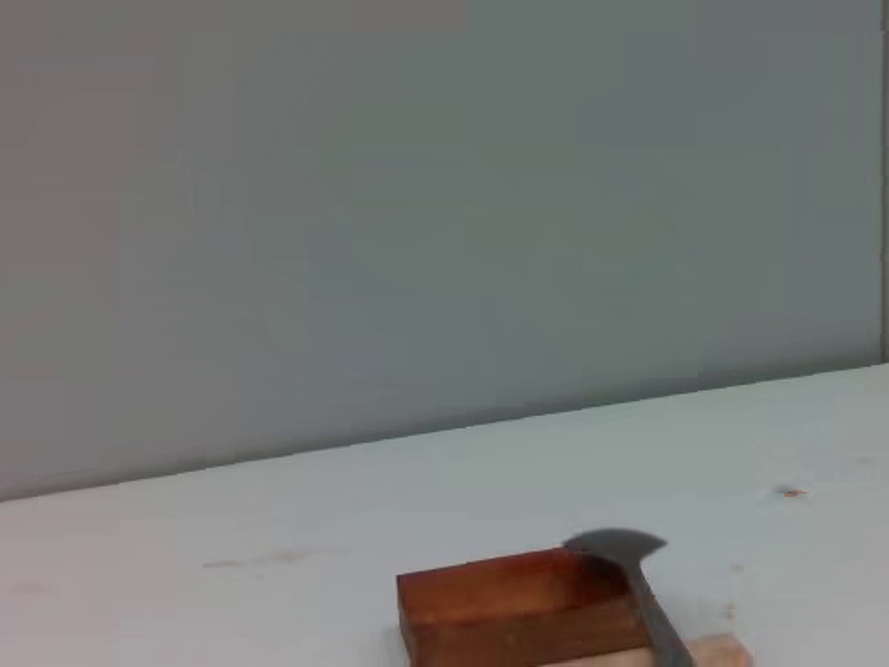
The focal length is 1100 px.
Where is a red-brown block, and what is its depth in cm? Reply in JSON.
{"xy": [519, 610], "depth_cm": 28.4}
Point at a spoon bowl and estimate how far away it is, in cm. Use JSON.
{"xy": [618, 544], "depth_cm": 32.2}
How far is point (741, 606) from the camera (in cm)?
29.7
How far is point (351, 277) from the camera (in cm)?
42.5
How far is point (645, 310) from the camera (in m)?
0.45
